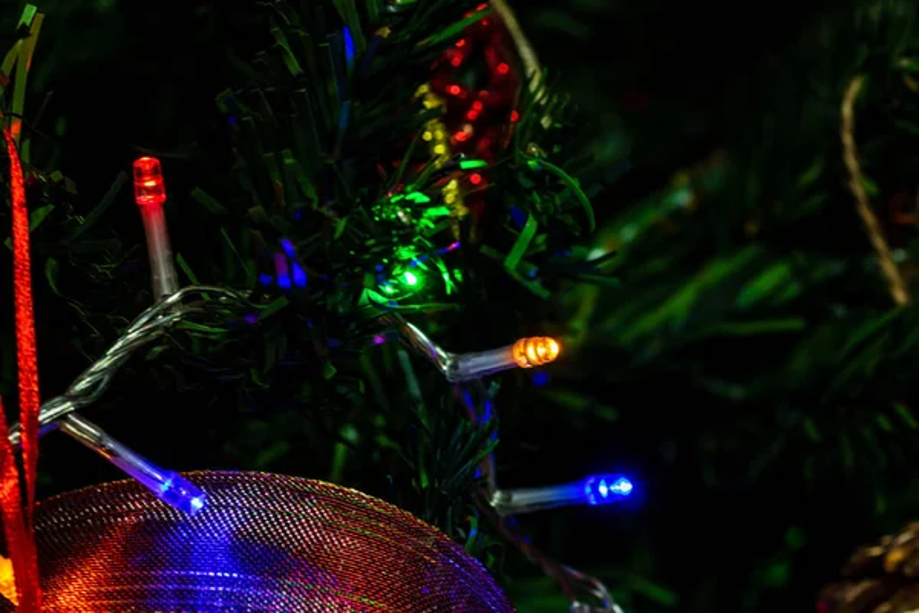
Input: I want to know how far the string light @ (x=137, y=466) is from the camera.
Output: 309 mm
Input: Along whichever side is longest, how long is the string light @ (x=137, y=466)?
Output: 33 mm
